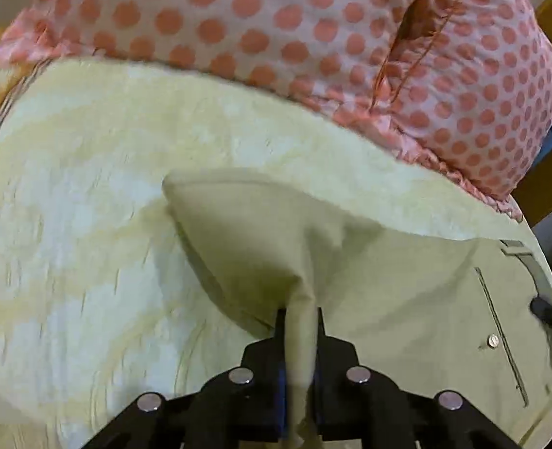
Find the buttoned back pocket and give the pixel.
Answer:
(500, 330)

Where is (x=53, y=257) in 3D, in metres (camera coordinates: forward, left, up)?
(0.113, 0.107, -0.014)

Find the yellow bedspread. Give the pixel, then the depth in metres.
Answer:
(58, 242), 0.118 metres

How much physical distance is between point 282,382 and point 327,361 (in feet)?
0.056

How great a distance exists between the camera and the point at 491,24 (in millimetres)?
273

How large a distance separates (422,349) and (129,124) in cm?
24.2

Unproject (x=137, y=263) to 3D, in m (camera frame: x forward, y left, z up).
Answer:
(0.132, 0.067, -0.018)

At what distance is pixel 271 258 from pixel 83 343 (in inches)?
3.68

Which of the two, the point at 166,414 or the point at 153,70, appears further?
the point at 153,70

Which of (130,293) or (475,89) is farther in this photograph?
(475,89)

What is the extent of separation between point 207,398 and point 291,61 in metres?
0.301

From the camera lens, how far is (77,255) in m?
0.120

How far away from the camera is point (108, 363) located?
0.321 ft

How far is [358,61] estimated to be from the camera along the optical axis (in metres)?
0.300

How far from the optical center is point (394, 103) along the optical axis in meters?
0.383

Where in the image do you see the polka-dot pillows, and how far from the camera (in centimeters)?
[301,9], 24.2 centimeters

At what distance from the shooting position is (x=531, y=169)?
1263 millimetres

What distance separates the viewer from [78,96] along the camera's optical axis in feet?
0.601

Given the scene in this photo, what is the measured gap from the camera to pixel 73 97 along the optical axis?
180mm

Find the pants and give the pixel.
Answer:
[422,296]

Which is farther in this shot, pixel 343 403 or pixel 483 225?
pixel 483 225
